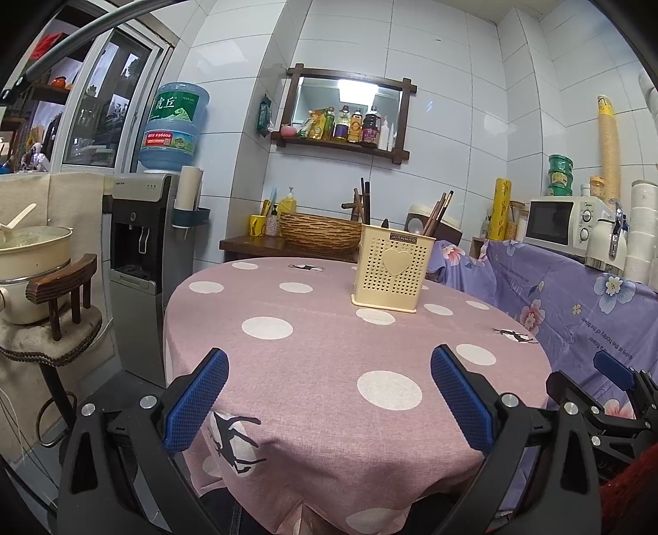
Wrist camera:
Q: Which is the more distant of the cream perforated utensil holder located at (391, 272) and the round table located at (329, 362)?
a: the cream perforated utensil holder
b: the round table
A: a
Q: Is the surface at (491, 94) located more distant from the camera compared to the surface at (388, 259)?
a: No
b: Yes
A: b
Q: Say the depth of the surface at (379, 93).
a: 119.0cm
b: 41.9cm
c: 84.0cm
d: 59.4cm
A: a
Q: What distance separates the surface at (303, 204) from the camera?
a: 61.4cm
b: 91.6cm
c: 136.7cm
d: 41.2cm
A: c
Q: How far away does the surface at (410, 131) sit from the point where this was shot?
a: 69.2cm
b: 123.1cm
c: 218.8cm
A: b
Q: 240cm: is the surface at (299, 168) farther than that from the camera?
a: No
b: Yes
A: a
Q: please estimate depth for the surface at (452, 150)
a: 123.5cm
b: 31.2cm
c: 62.1cm
d: 245.6cm
A: a
